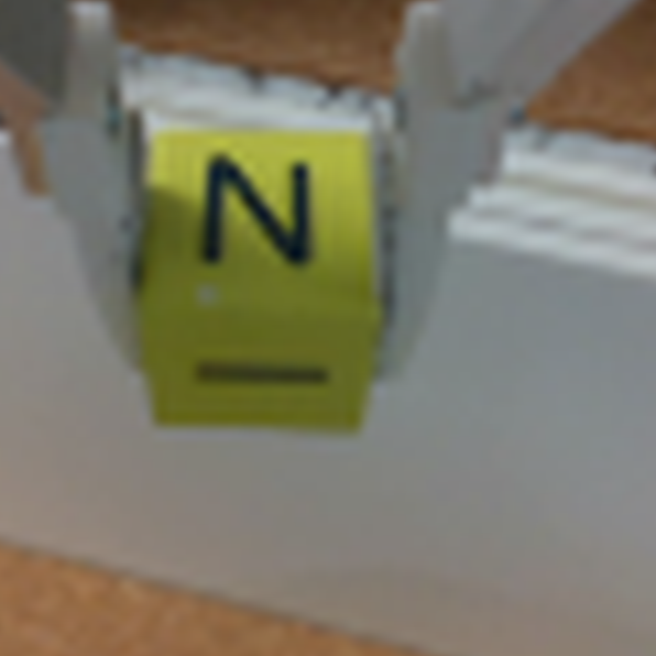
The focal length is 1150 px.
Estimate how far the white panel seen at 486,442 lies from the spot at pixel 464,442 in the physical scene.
0.3 inches.
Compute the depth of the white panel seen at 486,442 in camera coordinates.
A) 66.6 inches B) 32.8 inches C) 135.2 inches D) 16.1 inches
D)
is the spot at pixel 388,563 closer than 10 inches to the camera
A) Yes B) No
B)
